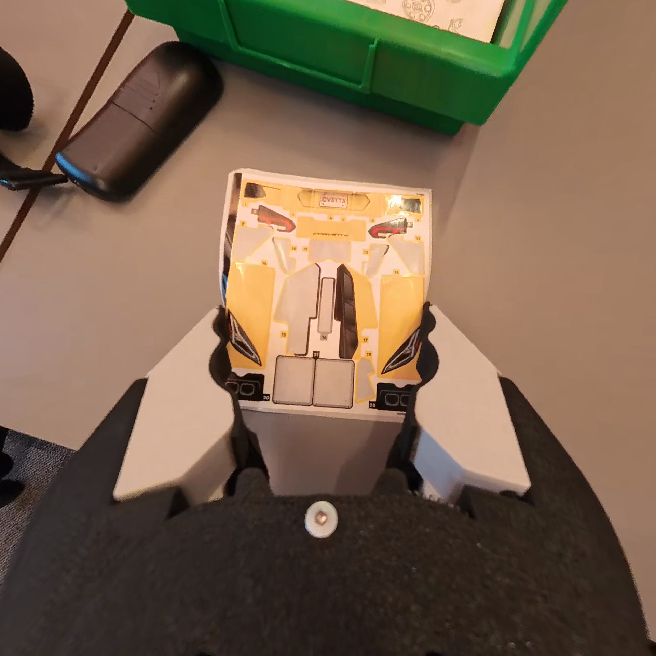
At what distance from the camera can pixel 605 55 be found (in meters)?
0.184

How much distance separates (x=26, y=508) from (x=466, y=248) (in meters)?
1.221

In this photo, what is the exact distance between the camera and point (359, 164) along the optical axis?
6.62 inches

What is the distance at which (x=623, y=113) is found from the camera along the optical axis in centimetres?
17.6

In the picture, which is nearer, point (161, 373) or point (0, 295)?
point (161, 373)

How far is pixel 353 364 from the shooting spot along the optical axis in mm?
146

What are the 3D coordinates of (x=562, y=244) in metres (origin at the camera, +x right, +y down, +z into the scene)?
(0.136, -0.048, 0.160)

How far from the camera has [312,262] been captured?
0.514ft

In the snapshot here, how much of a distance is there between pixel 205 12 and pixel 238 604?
226 millimetres

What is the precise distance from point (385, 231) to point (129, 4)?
0.182 metres

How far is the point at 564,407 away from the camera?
0.143m

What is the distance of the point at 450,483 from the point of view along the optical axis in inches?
2.49

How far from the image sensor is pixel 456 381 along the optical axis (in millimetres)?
85

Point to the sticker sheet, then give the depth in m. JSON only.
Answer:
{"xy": [325, 284], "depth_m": 0.154}

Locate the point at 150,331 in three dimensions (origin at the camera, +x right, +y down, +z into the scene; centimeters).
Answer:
(-9.6, 0.2, 14.8)

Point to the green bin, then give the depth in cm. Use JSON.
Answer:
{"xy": [355, 67], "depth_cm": 13.8}

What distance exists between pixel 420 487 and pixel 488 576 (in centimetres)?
2.6

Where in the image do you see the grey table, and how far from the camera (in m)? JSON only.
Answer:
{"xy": [106, 301], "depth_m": 0.151}

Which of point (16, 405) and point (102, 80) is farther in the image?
point (102, 80)

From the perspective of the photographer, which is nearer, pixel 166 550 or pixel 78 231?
pixel 166 550
